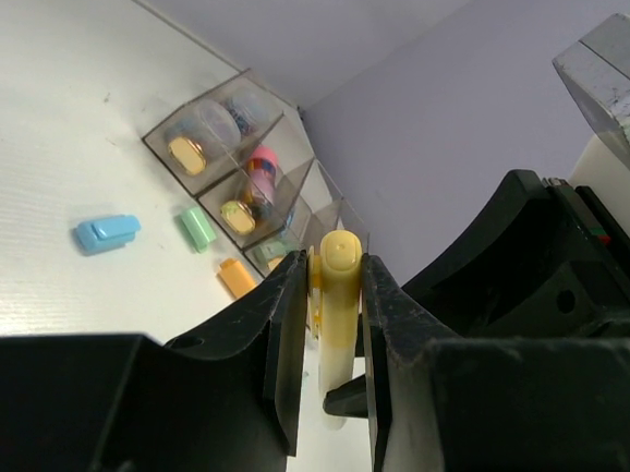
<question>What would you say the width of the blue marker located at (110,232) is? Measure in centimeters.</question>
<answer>About 2.4 centimeters, judging by the image.</answer>
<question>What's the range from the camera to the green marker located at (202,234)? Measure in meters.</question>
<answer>Approximately 0.409 meters.</answer>
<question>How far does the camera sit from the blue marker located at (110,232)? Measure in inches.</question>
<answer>Looks like 12.5 inches.</answer>
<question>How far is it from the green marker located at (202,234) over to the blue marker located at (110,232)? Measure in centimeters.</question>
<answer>About 9.9 centimeters.</answer>
